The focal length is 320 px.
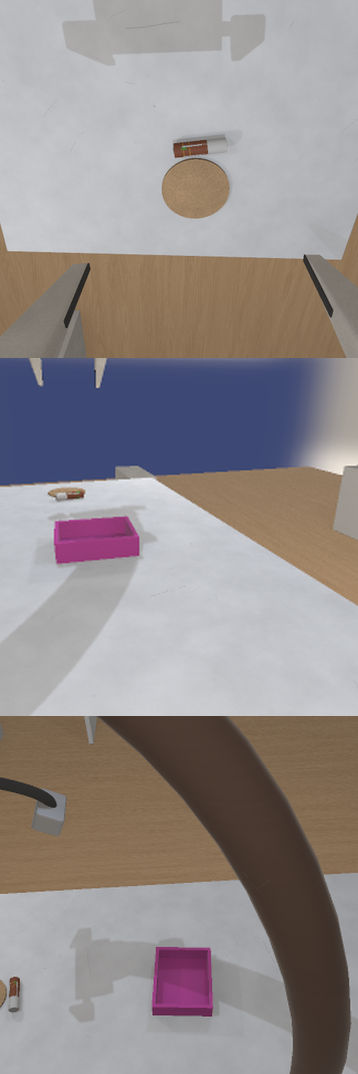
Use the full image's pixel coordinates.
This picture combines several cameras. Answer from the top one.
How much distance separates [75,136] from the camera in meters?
0.401

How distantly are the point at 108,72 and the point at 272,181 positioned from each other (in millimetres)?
247

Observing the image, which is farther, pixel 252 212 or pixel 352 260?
pixel 352 260

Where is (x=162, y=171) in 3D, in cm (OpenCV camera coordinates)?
(-2.2, -1.0, 42.1)

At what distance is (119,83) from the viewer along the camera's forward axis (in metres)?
0.370

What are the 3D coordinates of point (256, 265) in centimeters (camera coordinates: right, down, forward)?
(40.3, 45.0, 165.2)

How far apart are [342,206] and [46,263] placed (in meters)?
1.558

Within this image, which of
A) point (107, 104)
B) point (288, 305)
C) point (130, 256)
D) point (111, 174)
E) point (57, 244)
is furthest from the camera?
point (288, 305)

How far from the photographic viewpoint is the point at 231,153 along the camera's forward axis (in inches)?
16.07

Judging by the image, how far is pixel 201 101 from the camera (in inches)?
14.90

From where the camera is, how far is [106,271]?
167.9 cm

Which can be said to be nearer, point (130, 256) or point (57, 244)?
point (57, 244)

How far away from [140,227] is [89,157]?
12.2 cm

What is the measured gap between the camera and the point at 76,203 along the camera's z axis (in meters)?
0.446

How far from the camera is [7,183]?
43.2cm

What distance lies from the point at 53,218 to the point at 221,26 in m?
0.332

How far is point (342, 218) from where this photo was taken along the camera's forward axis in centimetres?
45.3

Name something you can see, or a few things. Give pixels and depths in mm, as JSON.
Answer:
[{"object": "battery", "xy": [200, 148], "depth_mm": 386}, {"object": "coaster", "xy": [195, 188], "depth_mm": 428}]
